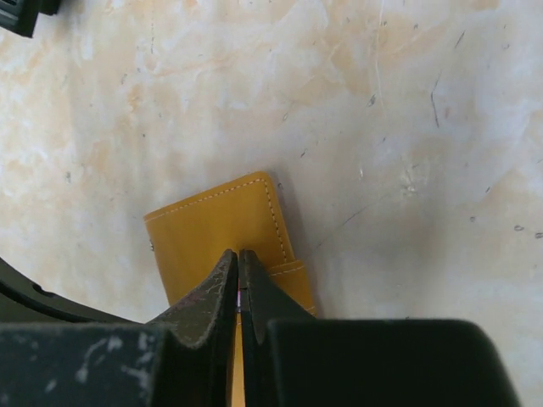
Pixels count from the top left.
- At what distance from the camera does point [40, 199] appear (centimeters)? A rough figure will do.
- 26 centimeters
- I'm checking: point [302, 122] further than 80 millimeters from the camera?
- yes
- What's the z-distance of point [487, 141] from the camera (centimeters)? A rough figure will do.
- 12 centimeters
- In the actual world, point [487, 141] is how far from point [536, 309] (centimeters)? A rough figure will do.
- 6 centimeters
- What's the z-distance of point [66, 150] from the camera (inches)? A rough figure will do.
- 10 inches
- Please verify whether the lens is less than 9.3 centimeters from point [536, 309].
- no
